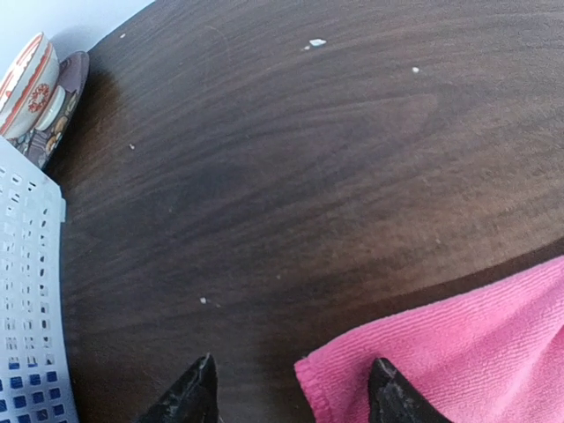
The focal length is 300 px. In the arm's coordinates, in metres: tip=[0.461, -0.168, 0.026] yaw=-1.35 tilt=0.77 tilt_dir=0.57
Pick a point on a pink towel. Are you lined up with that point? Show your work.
Pink towel: at (480, 352)
Spot straight below the gripper: (300, 368)
Error right in the picture: about 0.066 m
Error up in the picture: about 0.004 m
Picture right, in the arm's axes = (cos(yaw), sin(yaw)) = (cos(-1.35), sin(-1.35)) = (0.219, -0.976)
Picture up, in the arm's axes = (-sin(yaw), cos(yaw)) = (0.976, 0.219)
Move = error right * picture right + error up * picture up = 0.066 * (0.219, -0.976) + 0.004 * (0.976, 0.219) = (0.018, -0.064) m
Goal = tip + move = (0.461, -0.168) + (0.018, -0.064) = (0.479, -0.232) m
Length of the move = sqrt(0.018^2 + (-0.064)^2) = 0.066 m
Lined up (within 0.02 m)? 0.066 >= 0.02, so no
